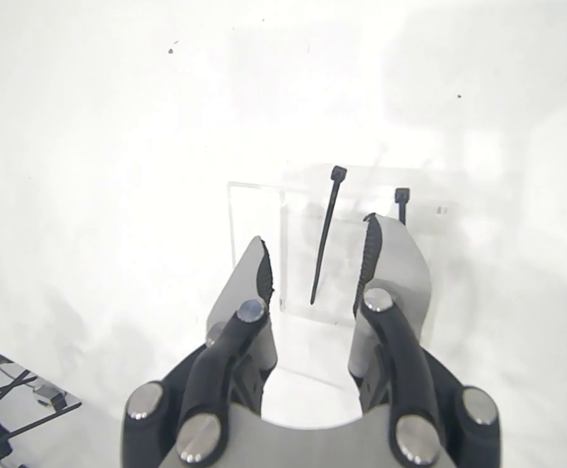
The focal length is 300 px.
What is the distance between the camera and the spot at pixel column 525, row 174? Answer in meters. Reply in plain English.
From the lens, the spot at pixel column 525, row 174 is about 0.105 metres away.
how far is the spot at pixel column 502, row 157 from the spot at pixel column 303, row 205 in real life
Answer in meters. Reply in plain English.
The spot at pixel column 303, row 205 and the spot at pixel column 502, row 157 are 0.094 metres apart.
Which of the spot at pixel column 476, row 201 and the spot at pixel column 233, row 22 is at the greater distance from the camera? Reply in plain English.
Out of the spot at pixel column 476, row 201 and the spot at pixel column 233, row 22, the one further from the camera is the spot at pixel column 233, row 22.
